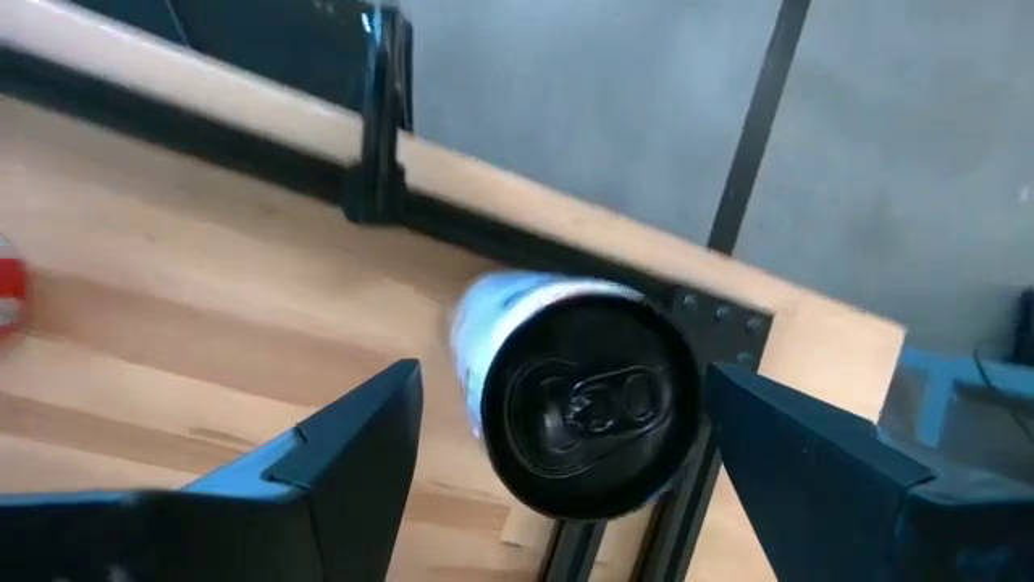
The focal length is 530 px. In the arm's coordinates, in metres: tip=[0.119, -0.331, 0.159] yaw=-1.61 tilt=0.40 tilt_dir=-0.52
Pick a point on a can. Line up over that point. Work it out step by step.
Can: pixel (575, 364)
Going straight down, the gripper lands at: (568, 376)
Offset right in the picture ~ 0.002 m
Offset up in the picture ~ 0.003 m
Picture right, in the arm's axes = (cos(yaw), sin(yaw)) = (cos(-1.61), sin(-1.61)) = (-0.039, -0.999)
Picture up, in the arm's axes = (-sin(yaw), cos(yaw)) = (0.999, -0.039)
Move = offset right * picture right + offset up * picture up = 0.002 * (-0.039, -0.999) + 0.003 * (0.999, -0.039) = (0.003, -0.002) m
Target = tip + move = (0.119, -0.331) + (0.003, -0.002) = (0.122, -0.333) m
Distance to move = sqrt(0.003**2 + (-0.002)**2) = 0.004 m
Lined up to begin with (within 0.02 m)? 0.004 < 0.02, so yes
